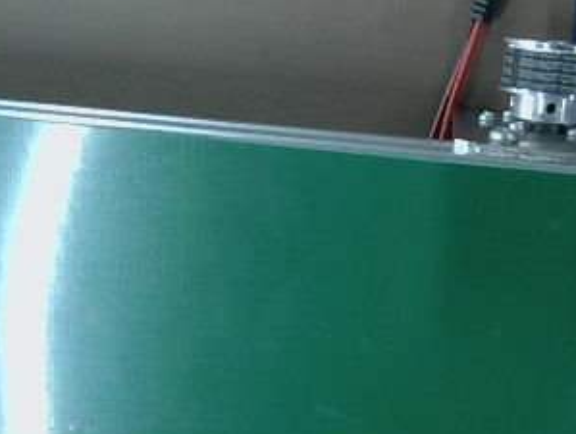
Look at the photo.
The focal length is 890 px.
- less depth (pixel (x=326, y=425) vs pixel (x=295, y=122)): pixel (x=326, y=425)
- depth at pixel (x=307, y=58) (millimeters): 278
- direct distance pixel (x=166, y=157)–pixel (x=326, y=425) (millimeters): 79
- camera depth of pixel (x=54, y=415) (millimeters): 243
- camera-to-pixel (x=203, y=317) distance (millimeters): 230
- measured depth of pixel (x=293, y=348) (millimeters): 228
